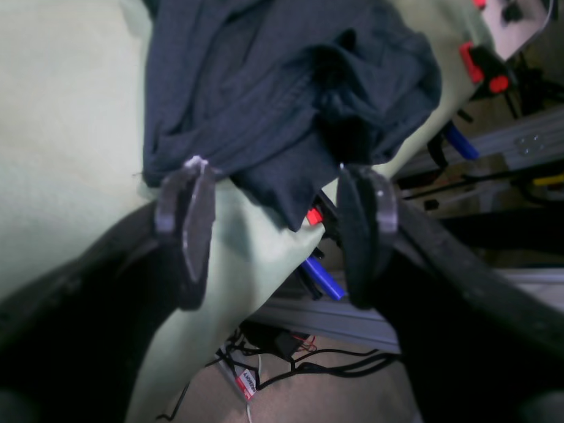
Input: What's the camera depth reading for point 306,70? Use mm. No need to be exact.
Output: 233 millimeters
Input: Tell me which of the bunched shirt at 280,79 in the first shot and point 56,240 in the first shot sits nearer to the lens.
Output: Point 56,240 in the first shot
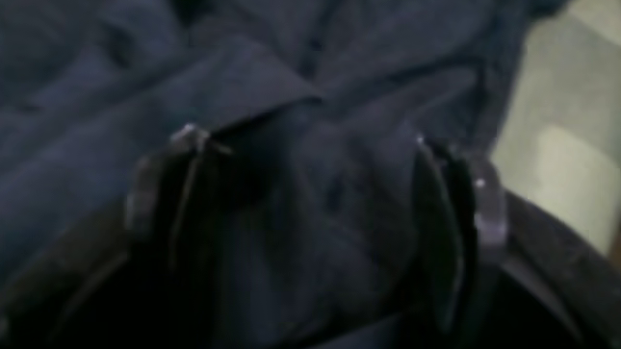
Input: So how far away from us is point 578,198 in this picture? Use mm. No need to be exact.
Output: 205 millimeters
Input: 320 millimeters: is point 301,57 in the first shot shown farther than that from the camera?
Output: No
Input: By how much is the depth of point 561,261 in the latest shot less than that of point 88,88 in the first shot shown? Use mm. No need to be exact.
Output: 102 millimeters
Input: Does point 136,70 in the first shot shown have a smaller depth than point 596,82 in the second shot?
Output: Yes
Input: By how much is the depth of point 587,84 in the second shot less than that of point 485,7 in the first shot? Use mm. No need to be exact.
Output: 258 millimeters
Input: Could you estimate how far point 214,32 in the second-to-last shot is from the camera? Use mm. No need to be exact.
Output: 207 millimeters
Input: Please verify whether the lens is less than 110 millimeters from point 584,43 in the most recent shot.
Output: No
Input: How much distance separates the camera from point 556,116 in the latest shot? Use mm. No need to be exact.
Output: 214 millimeters
